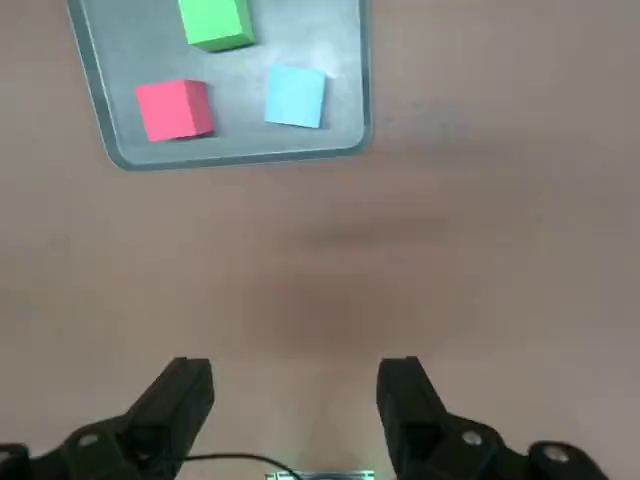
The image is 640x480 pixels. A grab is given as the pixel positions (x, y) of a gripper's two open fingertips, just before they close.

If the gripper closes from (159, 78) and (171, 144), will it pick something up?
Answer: Yes

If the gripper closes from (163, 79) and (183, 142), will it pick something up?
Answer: Yes

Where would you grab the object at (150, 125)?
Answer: [[169, 79], [185, 141]]

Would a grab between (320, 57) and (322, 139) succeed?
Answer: Yes

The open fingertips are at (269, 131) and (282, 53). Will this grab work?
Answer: Yes

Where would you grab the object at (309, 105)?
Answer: [[262, 93], [333, 101]]

